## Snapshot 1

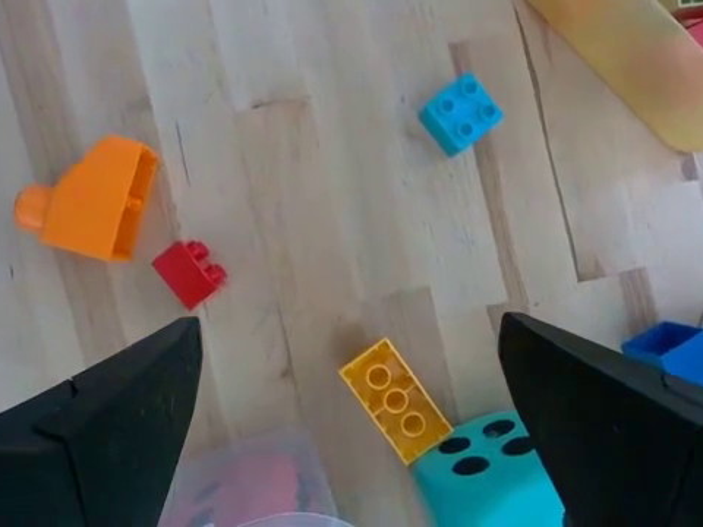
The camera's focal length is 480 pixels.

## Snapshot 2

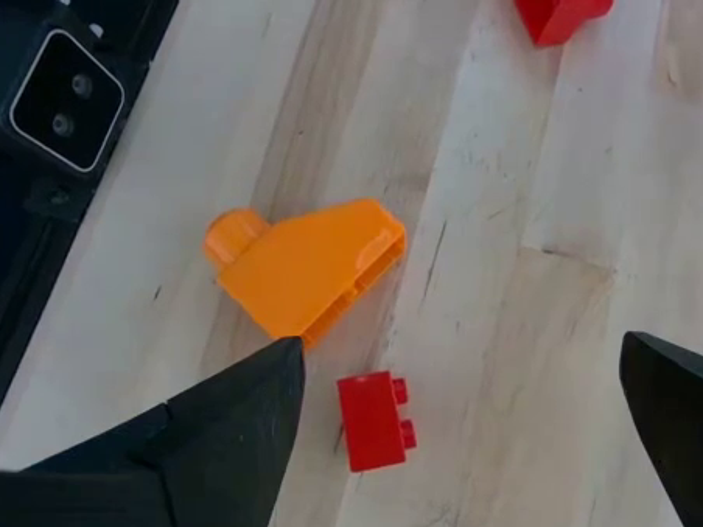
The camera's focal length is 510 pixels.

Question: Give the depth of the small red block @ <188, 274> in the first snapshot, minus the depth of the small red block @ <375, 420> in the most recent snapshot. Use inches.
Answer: 2.7

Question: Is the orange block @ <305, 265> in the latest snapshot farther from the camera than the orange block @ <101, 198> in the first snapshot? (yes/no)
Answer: no

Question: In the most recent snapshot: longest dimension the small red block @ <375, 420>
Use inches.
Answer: 1.3

